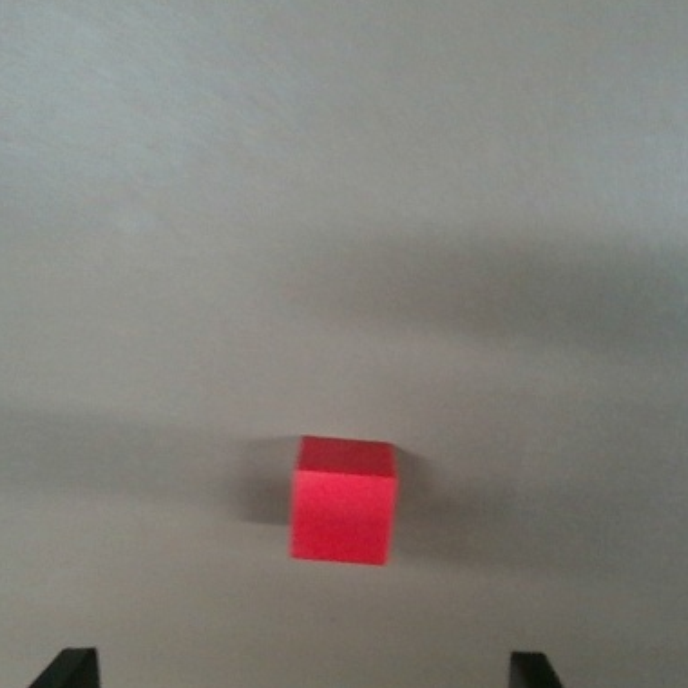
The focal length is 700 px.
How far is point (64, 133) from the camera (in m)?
0.215
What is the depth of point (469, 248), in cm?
22.3
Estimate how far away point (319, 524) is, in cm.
22.4
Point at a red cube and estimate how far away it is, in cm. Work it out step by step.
Position in the image: (346, 477)
Opposite edges: (338, 560), (348, 440)
Size in the image = sqrt((348 - 338)**2 + (560 - 440)**2) = 120 px
True size ~ 4.1 cm
Depth = focal length * true size / size in the image = 700 * 4.1 / 120 = 23.9 cm
